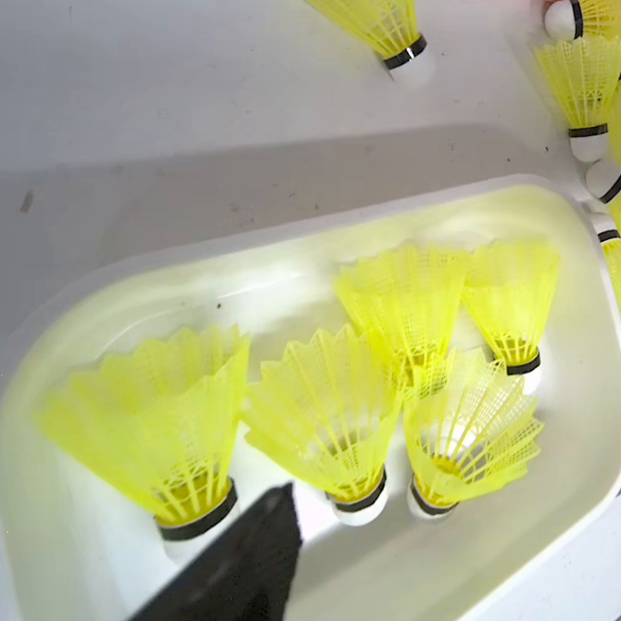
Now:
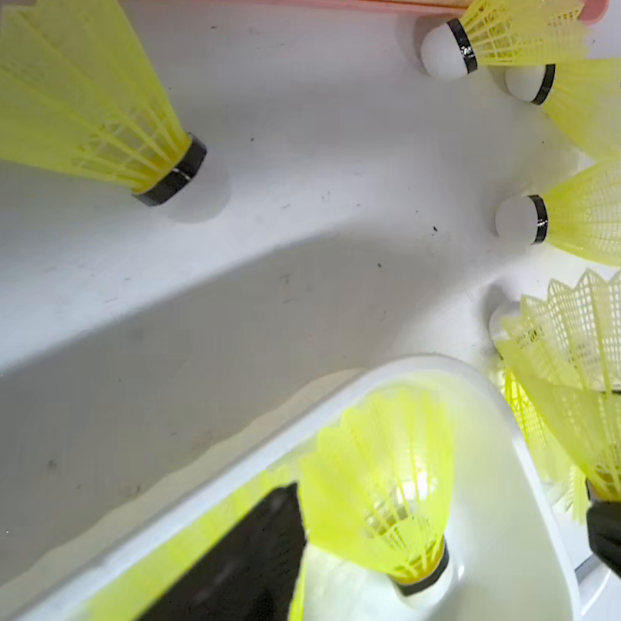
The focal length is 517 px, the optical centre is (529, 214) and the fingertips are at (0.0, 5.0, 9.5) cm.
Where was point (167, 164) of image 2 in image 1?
[402, 45]
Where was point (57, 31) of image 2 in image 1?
out of view
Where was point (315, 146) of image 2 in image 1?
[477, 68]
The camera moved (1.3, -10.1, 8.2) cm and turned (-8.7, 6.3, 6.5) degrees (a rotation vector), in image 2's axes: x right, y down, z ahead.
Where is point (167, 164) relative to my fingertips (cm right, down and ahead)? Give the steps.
In image 1: (402, 45)
Lens distortion: small, but non-square pixels can throw off triangulation
Depth by eye ≈ 16.8 cm
Right of the camera = (x − centre x) × depth ÷ focal length = (167 − 529) × 16.8 ÷ 517 = -11.8 cm
Down from the camera = (y − centre y) × depth ÷ focal length = (164 − 214) × 16.8 ÷ 517 = -1.6 cm
From the fingertips = (right, down, depth) − fingertips = (-11.8, -1.6, 16.8) − (0.0, 5.0, 9.5) = (-11.8, -6.6, 7.3) cm
Would the fingertips close on that exact spot? no
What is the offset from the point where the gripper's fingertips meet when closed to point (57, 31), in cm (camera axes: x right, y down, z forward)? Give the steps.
In image 1: out of view, so can't triangulate
Depth by eye ≈ 14.1 cm
Right of the camera ≈ -12.9 cm
Down from the camera ≈ -4.7 cm
From the fingertips = (right, down, depth) − fingertips = (-12.9, -4.7, 14.1) − (0.0, 5.0, 9.5) = (-12.9, -9.7, 4.6) cm
Would the fingertips close on that exact spot? no
